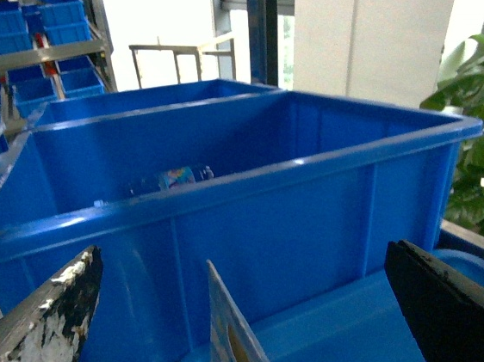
- How far forward until the jaws are level with the blue bin at <307, 200>? Roughly is fine.
- 17cm
- Work out how far left or right the blue bin at <307, 200> is from the claw. Roughly is fine.
- 7cm right
